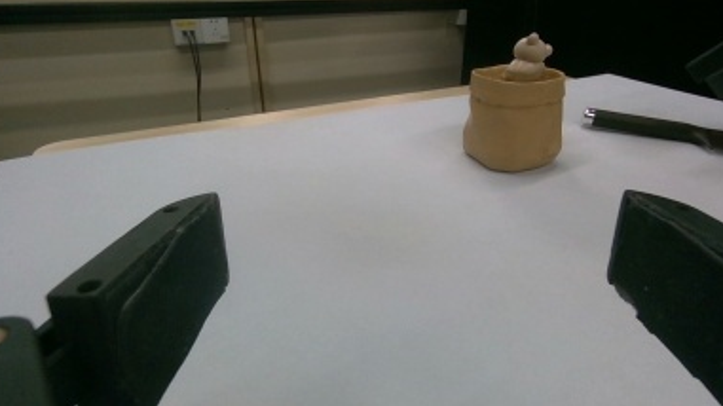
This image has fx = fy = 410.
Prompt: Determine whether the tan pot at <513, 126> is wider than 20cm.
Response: No

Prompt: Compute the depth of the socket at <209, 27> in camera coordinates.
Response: 133cm

